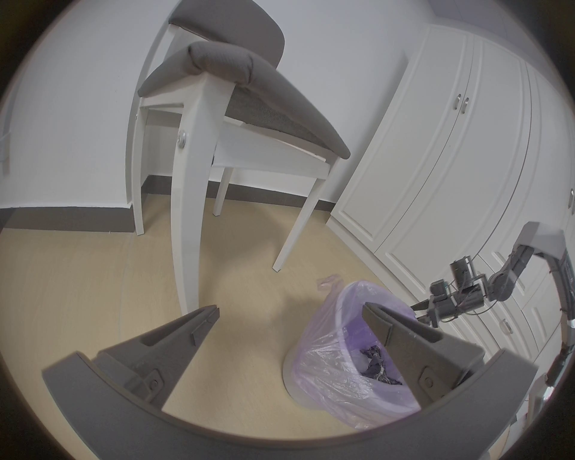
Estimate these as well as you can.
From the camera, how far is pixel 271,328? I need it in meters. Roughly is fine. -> About 0.36 meters from the camera.
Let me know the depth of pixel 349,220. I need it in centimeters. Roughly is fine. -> I'd estimate 93 centimeters.
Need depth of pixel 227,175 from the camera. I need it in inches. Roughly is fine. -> Depth: 22 inches.
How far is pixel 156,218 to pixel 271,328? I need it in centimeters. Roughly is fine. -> I get 56 centimeters.
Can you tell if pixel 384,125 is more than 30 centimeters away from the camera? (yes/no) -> yes
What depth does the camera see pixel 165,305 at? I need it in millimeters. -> The camera is 286 millimeters from pixel 165,305.
